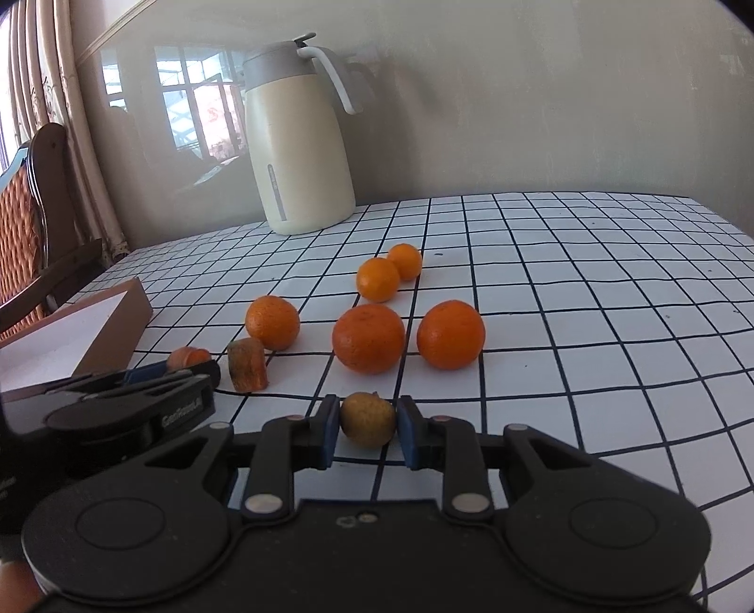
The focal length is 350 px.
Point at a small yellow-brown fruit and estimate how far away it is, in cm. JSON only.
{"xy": [367, 418], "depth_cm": 13.0}
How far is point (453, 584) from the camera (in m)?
0.039
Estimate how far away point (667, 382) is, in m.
0.146
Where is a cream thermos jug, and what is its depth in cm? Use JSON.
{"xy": [299, 162], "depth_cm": 41.6}
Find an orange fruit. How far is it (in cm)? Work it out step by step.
Location: (451, 333)
Edge pixels: (426, 360), (476, 311)
Size in pixels = √((476 - 426)² + (360 - 311)²) = 70 px
Physical size ≈ 3.9 cm
Depth = focal length × physical size / size in pixels = 350 × 3.9 / 70 = 19.5 cm
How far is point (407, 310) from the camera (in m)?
0.264
